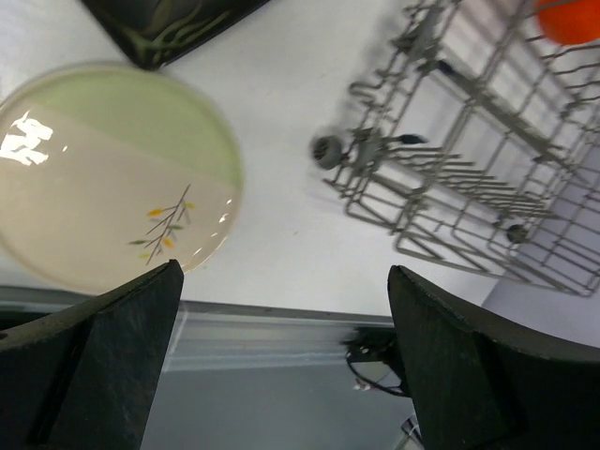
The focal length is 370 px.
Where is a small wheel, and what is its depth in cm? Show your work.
Position in the image: (328, 147)
Edges: (327, 136), (327, 169)
Span in pixels = 169 − 136 = 33 px
True span ≈ 3.2 cm
Distance from the camera = focal length × true span ÷ span in pixels = 370 × 3.2 ÷ 33 = 35.9 cm
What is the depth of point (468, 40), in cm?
41.4
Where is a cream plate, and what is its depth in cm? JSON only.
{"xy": [122, 168], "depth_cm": 31.0}
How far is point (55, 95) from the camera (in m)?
0.27
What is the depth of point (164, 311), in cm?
13.1
